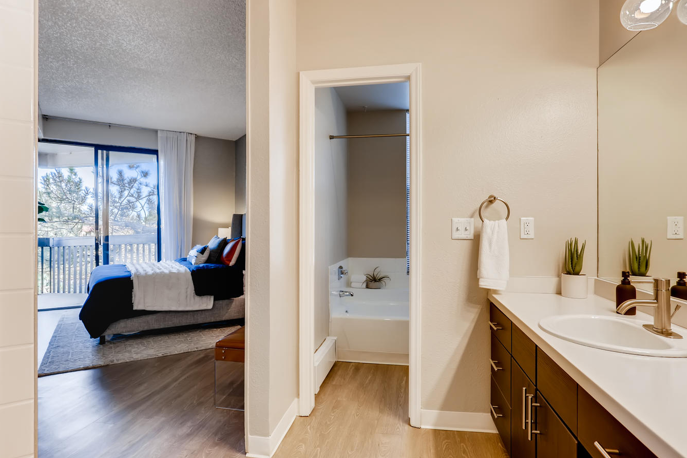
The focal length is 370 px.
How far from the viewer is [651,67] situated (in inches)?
61.8

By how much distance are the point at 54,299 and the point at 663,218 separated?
6.86 m

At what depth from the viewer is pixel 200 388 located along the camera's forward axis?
265 centimetres

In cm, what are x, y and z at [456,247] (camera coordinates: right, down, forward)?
(64, 10, 213)

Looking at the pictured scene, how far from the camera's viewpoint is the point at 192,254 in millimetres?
5060

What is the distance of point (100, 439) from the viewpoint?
200 centimetres

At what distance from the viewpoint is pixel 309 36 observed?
228 centimetres

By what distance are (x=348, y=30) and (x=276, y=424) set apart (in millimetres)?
2257

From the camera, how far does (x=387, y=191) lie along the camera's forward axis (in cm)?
433

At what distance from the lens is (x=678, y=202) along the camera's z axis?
139cm

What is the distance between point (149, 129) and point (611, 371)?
6.74 meters

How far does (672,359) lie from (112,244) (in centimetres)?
659

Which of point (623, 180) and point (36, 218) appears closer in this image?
point (36, 218)

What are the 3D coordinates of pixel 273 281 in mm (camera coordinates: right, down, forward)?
(-362, 271, 1922)

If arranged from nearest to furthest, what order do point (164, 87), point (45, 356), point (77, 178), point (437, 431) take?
point (437, 431)
point (45, 356)
point (164, 87)
point (77, 178)

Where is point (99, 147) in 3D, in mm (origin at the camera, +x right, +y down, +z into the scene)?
(-3726, -1251, 5689)

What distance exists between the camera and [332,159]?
11.3 ft

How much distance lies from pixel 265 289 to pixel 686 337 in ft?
5.37

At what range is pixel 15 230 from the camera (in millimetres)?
984

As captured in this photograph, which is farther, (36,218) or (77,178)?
(77,178)

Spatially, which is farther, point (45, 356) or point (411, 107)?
point (45, 356)

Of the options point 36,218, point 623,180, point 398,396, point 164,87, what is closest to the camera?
point 36,218

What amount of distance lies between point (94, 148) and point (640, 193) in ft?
21.5
